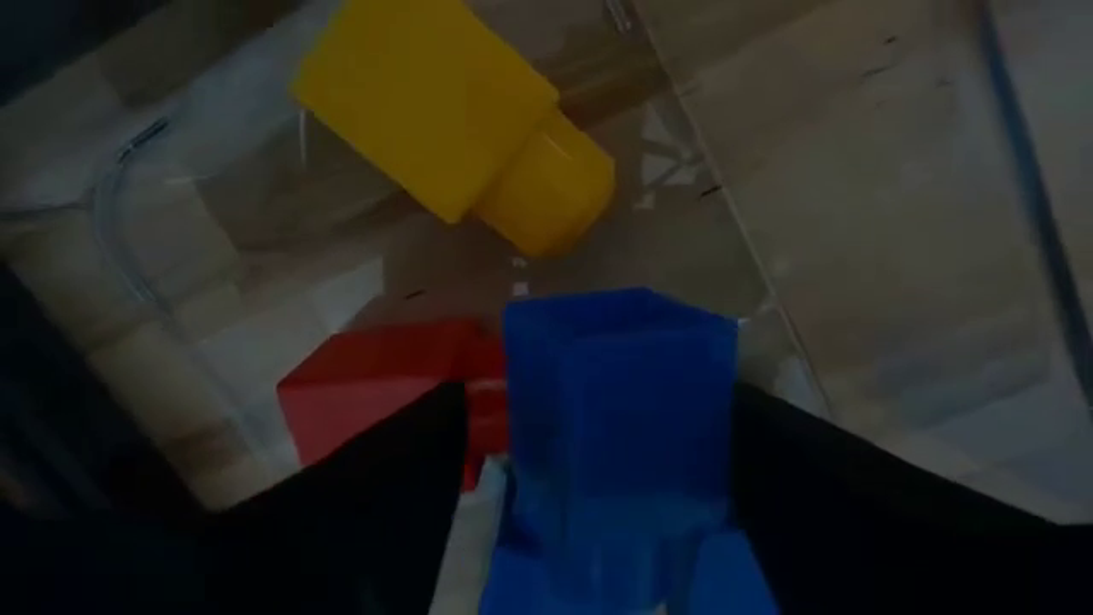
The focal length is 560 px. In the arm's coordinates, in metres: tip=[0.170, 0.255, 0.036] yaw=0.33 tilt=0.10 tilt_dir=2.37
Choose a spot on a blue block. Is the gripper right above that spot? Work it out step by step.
Blue block: pixel (624, 410)
Spot straight below the gripper: (601, 408)
Gap right in the image: about 0.002 m
Gap up in the image: about 0.010 m
Image right, in the arm's axes = (cos(yaw), sin(yaw)) = (cos(0.33), sin(0.33)) = (0.946, 0.324)
Image up, in the arm's axes = (-sin(yaw), cos(yaw)) = (-0.324, 0.946)
Move = gap right * image right + gap up * image up = 0.002 * (0.946, 0.324) + 0.010 * (-0.324, 0.946) = (-0.001, 0.010) m
New position = tip + move = (0.170, 0.255) + (-0.001, 0.010) = (0.169, 0.265) m
Length of the move = sqrt((-0.001)^2 + 0.010^2) = 0.010 m
Lined up (within 0.02 m)? 0.010 < 0.02, so yes
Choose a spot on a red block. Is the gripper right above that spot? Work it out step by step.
Red block: pixel (368, 402)
Spot straight below the gripper: (601, 408)
Gap right in the image: about -0.049 m
Gap up in the image: about -0.001 m
Image right, in the arm's axes = (cos(yaw), sin(yaw)) = (cos(0.33), sin(0.33)) = (0.946, 0.324)
Image up, in the arm's axes = (-sin(yaw), cos(yaw)) = (-0.324, 0.946)
Move = gap right * image right + gap up * image up = -0.049 * (0.946, 0.324) + (-0.001) * (-0.324, 0.946) = (-0.046, -0.017) m
New position = tip + move = (0.170, 0.255) + (-0.046, -0.017) = (0.124, 0.238) m
Length of the move = sqrt((-0.046)^2 + (-0.017)^2) = 0.049 m
Lined up (within 0.02 m)? 0.049 >= 0.02, so no
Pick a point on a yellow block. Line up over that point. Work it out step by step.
Yellow block: pixel (453, 110)
Spot straight below the gripper: (601, 408)
Gap right in the image: about -0.027 m
Gap up in the image: about 0.056 m
Image right, in the arm's axes = (cos(yaw), sin(yaw)) = (cos(0.33), sin(0.33)) = (0.946, 0.324)
Image up, in the arm's axes = (-sin(yaw), cos(yaw)) = (-0.324, 0.946)
Move = gap right * image right + gap up * image up = -0.027 * (0.946, 0.324) + 0.056 * (-0.324, 0.946) = (-0.044, 0.044) m
New position = tip + move = (0.170, 0.255) + (-0.044, 0.044) = (0.126, 0.299) m
Length of the move = sqrt((-0.044)^2 + 0.044^2) = 0.062 m
Lined up before the move (within 0.02 m)? 0.062 >= 0.02, so no
